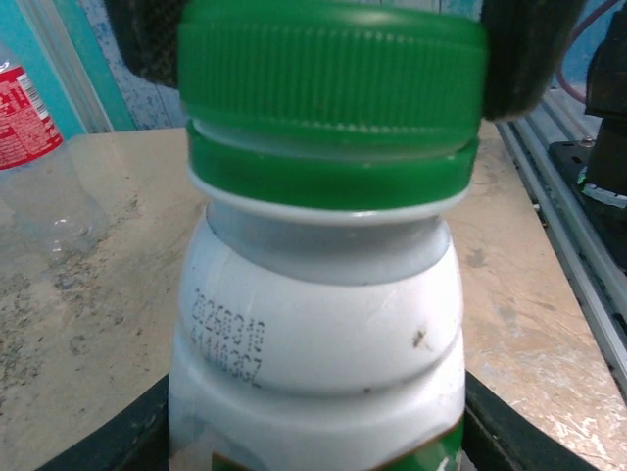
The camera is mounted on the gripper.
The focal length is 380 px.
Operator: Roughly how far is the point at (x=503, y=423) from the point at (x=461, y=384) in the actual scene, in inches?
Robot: 0.3 inches
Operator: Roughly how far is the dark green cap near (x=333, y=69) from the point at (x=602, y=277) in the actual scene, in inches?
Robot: 12.6 inches
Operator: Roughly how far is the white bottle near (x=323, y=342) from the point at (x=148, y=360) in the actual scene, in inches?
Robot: 10.2 inches
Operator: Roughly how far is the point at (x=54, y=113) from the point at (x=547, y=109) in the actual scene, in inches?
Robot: 31.3 inches
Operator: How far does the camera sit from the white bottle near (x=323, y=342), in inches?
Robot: 1.8 inches
